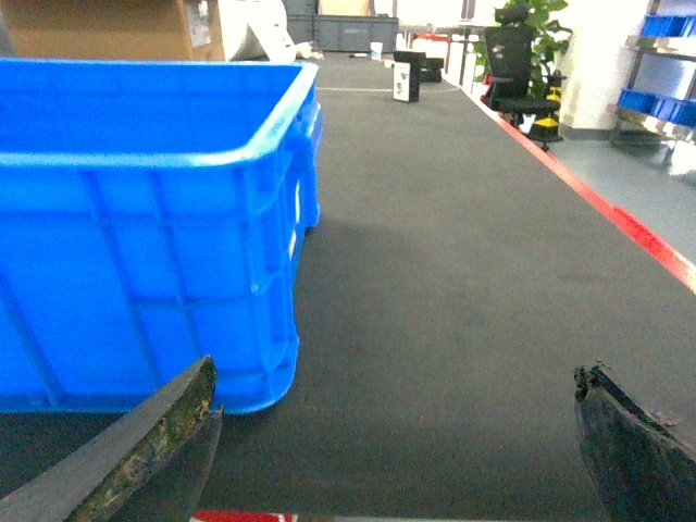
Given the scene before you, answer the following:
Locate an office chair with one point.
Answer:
(512,71)

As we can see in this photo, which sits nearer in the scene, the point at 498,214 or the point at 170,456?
the point at 170,456

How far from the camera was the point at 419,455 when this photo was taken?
26.4cm

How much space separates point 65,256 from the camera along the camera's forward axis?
0.682 ft

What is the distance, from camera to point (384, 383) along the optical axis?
304 millimetres

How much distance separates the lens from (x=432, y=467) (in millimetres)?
258

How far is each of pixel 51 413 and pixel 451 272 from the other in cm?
33.8

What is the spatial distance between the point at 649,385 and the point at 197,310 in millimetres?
309

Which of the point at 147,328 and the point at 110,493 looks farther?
the point at 147,328

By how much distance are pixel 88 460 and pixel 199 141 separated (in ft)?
1.559

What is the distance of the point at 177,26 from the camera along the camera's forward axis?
1.021m

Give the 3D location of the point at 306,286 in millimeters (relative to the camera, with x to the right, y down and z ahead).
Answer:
(-46, 15, 403)

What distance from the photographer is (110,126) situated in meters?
0.479

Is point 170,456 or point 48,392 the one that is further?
point 48,392

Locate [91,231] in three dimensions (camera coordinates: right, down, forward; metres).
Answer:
(-0.122, -0.018, 0.201)

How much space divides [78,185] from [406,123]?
0.906 meters

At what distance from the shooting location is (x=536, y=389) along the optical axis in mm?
301

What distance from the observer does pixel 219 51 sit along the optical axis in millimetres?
1227
